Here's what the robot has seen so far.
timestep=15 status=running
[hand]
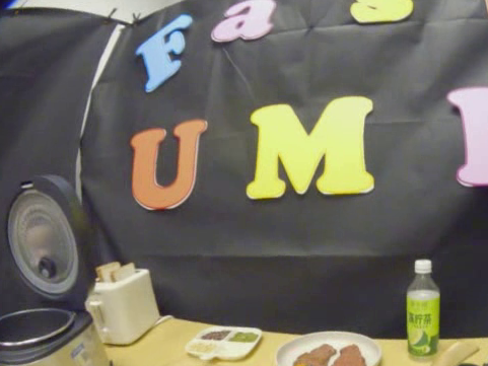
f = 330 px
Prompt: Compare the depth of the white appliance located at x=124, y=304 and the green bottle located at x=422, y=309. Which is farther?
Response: white appliance

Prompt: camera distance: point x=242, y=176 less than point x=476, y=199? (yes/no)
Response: No.

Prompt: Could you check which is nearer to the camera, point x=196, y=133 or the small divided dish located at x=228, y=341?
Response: small divided dish located at x=228, y=341

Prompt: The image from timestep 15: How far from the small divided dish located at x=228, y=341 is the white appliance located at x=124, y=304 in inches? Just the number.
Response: 10.9

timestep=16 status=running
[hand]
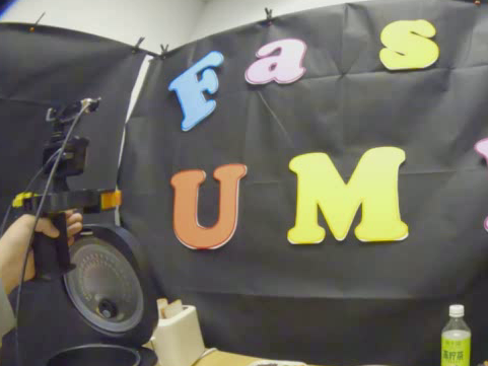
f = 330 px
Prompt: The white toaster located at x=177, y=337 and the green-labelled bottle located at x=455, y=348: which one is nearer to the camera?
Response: green-labelled bottle

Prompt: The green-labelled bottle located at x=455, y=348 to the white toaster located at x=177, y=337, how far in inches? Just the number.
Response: 26.5

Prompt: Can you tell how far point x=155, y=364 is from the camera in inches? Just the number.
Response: 19.8

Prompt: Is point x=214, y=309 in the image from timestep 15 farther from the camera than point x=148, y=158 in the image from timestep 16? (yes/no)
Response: No.

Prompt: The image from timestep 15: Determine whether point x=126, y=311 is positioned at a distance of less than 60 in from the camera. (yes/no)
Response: Yes.

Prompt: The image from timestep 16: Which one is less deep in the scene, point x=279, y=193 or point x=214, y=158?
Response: point x=279, y=193

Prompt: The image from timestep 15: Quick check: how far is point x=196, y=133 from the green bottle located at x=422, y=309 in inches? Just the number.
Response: 33.6

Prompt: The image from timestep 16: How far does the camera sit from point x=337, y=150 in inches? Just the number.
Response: 37.7

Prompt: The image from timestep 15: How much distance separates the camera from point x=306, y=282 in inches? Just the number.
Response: 30.8

